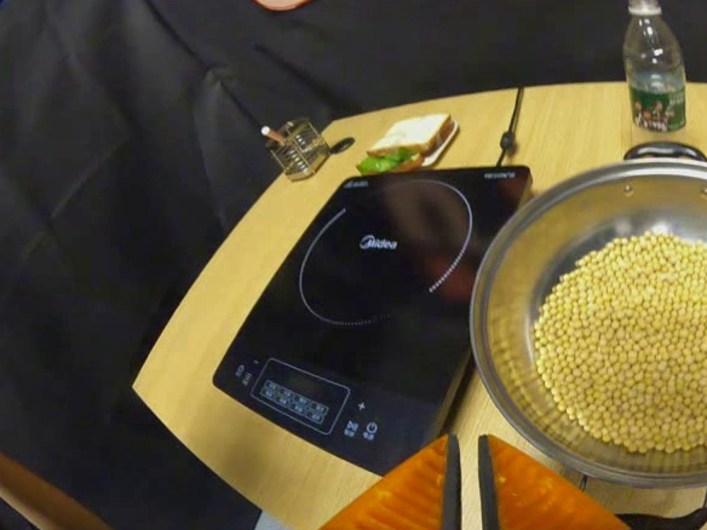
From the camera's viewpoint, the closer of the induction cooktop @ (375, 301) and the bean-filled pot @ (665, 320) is the bean-filled pot.
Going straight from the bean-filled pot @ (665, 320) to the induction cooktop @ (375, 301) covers 0.218m.
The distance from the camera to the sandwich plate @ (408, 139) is 0.563m.
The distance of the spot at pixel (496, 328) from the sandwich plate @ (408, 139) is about 0.421m.
